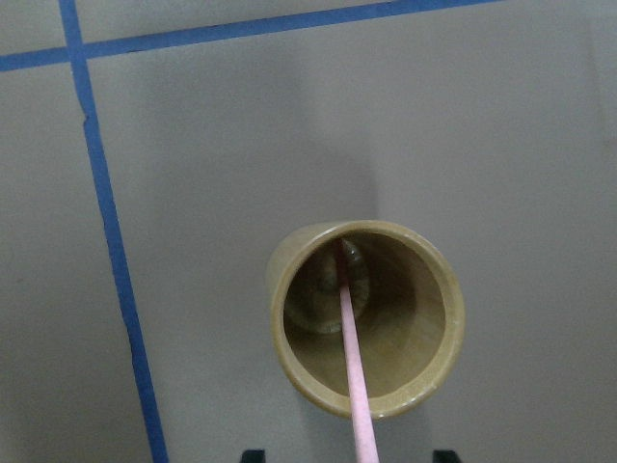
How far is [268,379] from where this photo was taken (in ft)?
1.00

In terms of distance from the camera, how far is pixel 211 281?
0.988ft

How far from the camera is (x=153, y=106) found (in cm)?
29.5

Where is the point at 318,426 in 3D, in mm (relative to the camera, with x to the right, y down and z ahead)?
(6, 137, 311)

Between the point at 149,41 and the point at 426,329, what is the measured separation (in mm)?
249

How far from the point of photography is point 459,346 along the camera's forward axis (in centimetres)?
18.8

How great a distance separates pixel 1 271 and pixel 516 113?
0.37 meters

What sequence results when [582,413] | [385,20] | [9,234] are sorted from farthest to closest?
[582,413]
[385,20]
[9,234]

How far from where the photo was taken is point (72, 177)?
0.947 ft

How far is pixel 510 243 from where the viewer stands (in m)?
0.33

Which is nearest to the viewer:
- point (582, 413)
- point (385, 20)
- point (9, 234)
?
point (9, 234)

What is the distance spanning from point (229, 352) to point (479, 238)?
195 mm

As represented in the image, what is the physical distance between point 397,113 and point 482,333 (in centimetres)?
17.1

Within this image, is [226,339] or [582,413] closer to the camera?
[226,339]

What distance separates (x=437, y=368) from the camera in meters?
0.19

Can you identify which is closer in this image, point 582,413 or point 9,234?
point 9,234

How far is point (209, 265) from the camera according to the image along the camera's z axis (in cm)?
30.1

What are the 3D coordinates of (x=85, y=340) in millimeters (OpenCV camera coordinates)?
(-146, 72, 291)

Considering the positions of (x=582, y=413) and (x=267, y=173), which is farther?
(x=582, y=413)

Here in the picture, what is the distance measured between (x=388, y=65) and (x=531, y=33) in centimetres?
11.3

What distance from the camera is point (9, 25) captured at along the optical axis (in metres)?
0.28

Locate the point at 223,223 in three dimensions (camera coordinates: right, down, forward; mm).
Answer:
(-59, -5, 302)

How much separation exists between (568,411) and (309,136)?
282 millimetres
